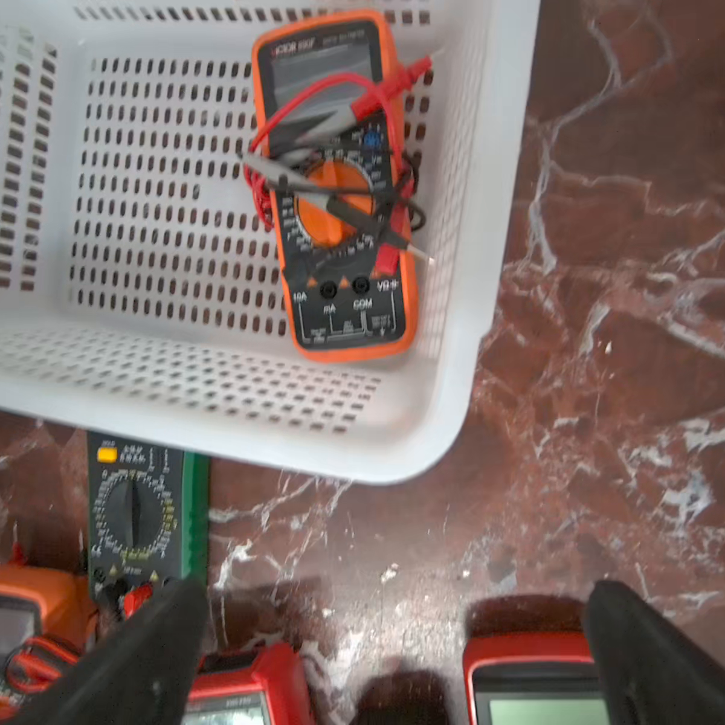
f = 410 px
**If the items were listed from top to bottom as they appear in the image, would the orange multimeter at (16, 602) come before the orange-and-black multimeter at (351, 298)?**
No.

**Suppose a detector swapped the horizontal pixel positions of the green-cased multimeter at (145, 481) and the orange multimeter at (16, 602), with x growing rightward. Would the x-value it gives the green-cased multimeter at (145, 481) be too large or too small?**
Too small.

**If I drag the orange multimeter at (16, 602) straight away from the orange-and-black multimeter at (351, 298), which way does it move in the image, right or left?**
Left.

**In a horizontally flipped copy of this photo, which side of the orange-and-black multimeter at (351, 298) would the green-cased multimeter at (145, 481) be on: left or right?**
Right.

